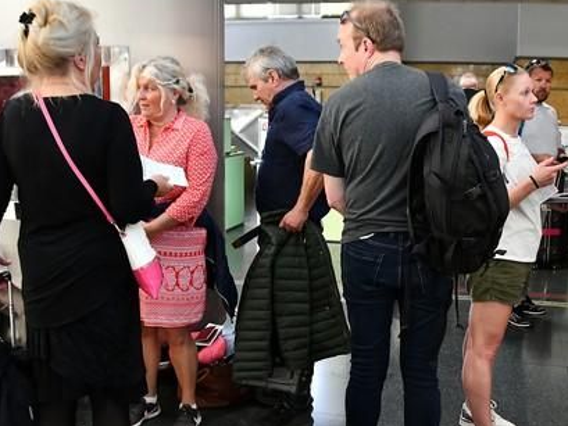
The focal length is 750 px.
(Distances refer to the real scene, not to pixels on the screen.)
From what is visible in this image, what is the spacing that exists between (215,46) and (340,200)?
171cm

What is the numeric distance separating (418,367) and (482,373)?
0.55 m

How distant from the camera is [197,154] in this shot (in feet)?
9.81

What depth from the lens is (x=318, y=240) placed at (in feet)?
9.55

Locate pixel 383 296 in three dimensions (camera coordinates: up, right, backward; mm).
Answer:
(-247, 297, -2216)

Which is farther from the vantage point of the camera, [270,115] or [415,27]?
[415,27]

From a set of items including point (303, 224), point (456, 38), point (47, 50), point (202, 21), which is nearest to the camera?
point (47, 50)

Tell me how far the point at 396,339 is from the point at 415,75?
2.49m

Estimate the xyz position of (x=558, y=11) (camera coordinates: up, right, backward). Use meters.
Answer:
(2.64, 3.60, -9.73)

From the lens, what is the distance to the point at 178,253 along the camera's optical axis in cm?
300

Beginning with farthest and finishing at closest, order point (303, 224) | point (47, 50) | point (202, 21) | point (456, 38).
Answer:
1. point (456, 38)
2. point (202, 21)
3. point (303, 224)
4. point (47, 50)

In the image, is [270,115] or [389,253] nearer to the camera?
[389,253]

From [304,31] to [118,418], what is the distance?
392 inches

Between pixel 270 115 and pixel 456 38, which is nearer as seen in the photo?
pixel 270 115

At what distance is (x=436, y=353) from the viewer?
2250 millimetres

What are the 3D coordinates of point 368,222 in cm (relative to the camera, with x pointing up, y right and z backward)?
(-3, 25, -219)

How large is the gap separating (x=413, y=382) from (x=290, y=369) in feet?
2.63

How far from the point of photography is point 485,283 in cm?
259

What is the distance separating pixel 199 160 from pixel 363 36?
3.31 ft

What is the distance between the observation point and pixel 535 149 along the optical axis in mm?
4416

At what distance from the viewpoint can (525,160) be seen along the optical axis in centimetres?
264

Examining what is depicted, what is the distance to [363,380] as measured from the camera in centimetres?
228

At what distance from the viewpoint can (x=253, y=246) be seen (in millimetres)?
7589
